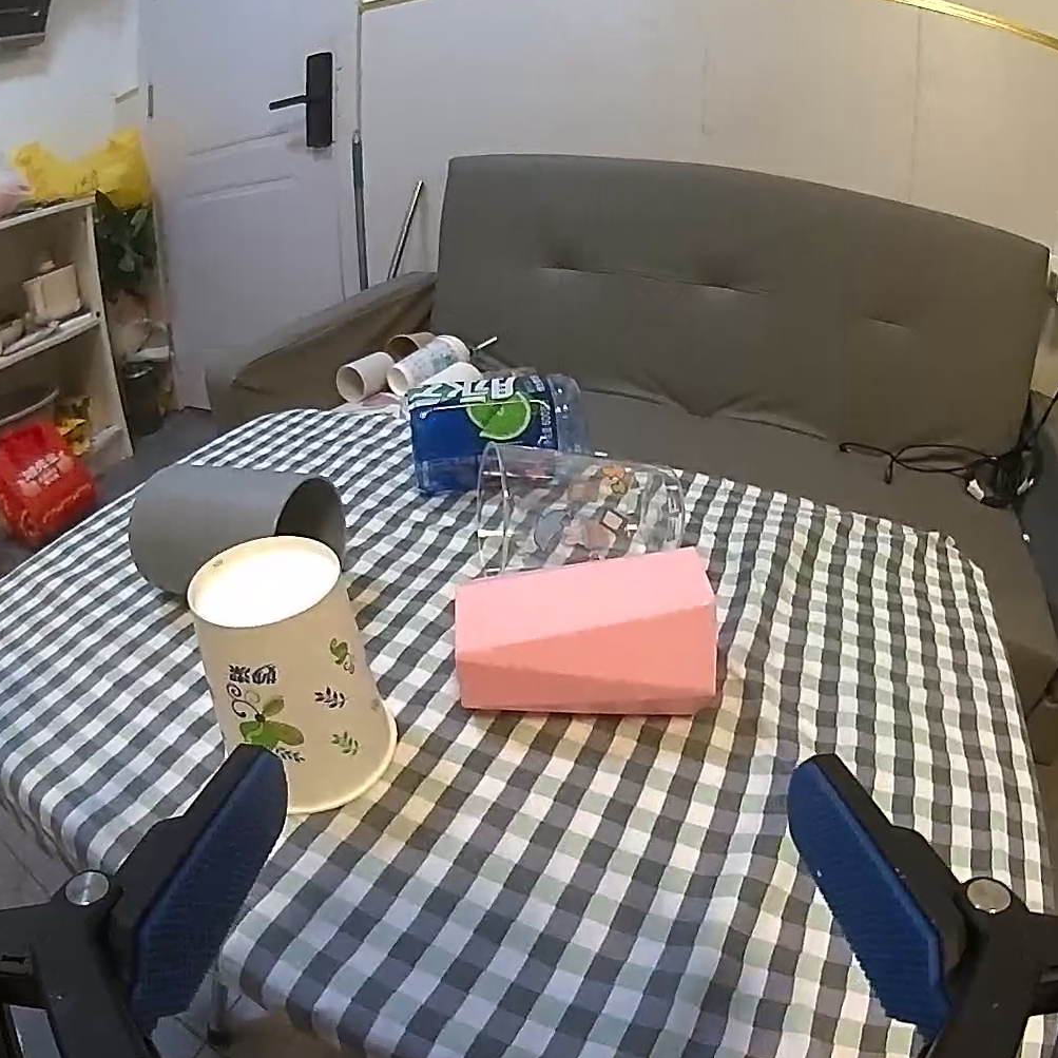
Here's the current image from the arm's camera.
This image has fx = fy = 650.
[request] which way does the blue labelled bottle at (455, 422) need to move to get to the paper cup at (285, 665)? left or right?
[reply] Left.
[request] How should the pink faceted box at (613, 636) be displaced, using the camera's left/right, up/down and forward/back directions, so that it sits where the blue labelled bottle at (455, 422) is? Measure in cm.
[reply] 7.6cm left / 11.1cm up / 14.9cm forward.
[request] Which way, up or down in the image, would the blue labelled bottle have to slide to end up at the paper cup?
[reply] Down.
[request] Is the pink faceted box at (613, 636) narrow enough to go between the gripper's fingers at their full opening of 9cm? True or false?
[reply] True.
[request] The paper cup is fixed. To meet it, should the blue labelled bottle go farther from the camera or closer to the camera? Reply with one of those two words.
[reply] Closer.
